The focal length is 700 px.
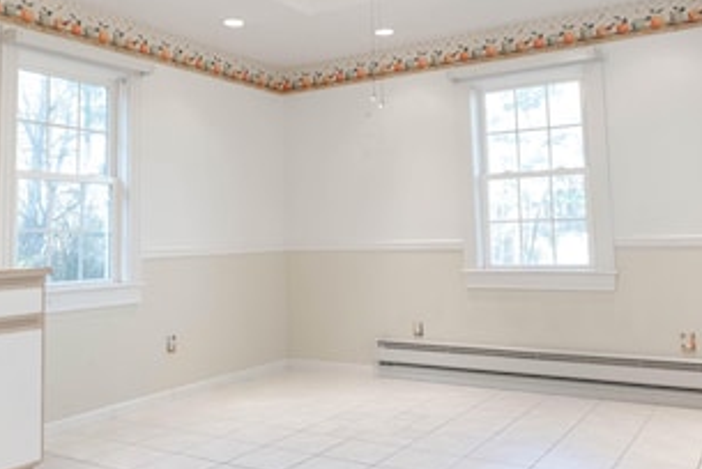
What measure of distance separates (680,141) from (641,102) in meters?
0.34

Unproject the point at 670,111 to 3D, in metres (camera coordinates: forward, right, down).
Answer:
(4.44, 1.99, -0.78)

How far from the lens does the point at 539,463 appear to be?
3.46 metres

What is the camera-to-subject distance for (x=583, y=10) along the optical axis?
462cm

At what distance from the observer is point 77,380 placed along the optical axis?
4120 mm

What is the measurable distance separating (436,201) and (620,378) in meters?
1.70

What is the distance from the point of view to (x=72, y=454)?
368 centimetres

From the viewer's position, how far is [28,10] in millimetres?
3821

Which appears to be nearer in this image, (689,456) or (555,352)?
(689,456)

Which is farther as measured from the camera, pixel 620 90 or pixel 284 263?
pixel 284 263

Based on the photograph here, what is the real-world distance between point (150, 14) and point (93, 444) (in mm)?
2598

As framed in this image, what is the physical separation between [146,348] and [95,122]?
4.90 ft

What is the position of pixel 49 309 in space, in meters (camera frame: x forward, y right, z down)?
(3.94, -1.70, 0.41)

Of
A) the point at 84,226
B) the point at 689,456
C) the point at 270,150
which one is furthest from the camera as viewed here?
the point at 270,150

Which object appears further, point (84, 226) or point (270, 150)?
point (270, 150)

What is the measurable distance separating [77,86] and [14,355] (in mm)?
1821

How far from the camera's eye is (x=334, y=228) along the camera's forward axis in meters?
5.73

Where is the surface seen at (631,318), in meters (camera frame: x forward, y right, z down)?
(4.58, 1.76, 0.51)

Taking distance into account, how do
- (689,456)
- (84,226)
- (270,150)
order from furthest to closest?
(270,150) > (84,226) > (689,456)

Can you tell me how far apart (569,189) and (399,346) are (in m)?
1.66

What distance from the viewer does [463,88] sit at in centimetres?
512

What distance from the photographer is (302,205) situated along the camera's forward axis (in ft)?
19.3

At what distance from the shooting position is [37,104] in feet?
13.1
